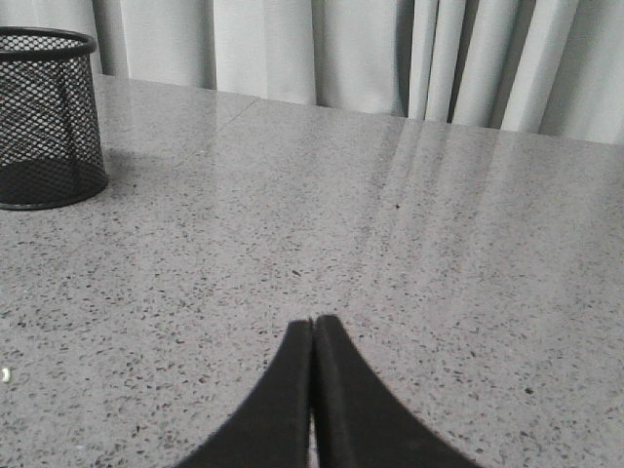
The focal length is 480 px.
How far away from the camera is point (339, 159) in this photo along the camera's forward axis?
43.4 cm

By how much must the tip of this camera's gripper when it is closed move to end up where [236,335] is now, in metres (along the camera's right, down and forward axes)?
(-0.037, 0.020, 0.103)

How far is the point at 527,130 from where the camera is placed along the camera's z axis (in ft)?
1.950

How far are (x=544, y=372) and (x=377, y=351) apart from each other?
7.5 centimetres

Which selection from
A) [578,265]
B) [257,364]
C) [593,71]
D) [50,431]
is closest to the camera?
[50,431]

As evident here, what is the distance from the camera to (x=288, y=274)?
0.874 ft

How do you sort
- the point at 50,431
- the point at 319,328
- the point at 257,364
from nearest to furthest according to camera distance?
the point at 319,328, the point at 50,431, the point at 257,364

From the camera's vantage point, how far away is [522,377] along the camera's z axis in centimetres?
21.3

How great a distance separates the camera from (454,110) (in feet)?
2.005

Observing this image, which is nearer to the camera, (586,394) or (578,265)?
(586,394)

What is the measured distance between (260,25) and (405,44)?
177 millimetres

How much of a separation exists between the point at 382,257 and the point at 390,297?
40 millimetres

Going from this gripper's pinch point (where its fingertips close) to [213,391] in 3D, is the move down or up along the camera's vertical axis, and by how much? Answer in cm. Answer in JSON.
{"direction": "down", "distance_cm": 3.5}

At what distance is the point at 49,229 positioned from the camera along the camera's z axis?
11.19 inches

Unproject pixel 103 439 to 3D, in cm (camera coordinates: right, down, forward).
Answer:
(-7.4, 7.5, 16.9)

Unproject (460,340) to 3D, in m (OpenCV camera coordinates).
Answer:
(0.070, 0.056, 0.231)

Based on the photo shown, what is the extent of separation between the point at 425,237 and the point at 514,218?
0.084 meters

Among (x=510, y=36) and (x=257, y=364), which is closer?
(x=257, y=364)

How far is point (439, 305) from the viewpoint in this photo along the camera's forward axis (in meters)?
0.253

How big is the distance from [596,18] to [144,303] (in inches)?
22.56

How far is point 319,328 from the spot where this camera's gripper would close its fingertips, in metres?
0.015

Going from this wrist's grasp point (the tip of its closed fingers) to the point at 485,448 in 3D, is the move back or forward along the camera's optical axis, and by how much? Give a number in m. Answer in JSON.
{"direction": "forward", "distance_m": 0.062}

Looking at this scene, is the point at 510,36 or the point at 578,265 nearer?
the point at 578,265

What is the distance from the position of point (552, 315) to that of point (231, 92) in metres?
0.490

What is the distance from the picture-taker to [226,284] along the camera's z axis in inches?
9.96

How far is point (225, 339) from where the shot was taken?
217 millimetres

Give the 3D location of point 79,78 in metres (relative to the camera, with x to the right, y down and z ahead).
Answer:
(-0.143, -0.088, 0.292)
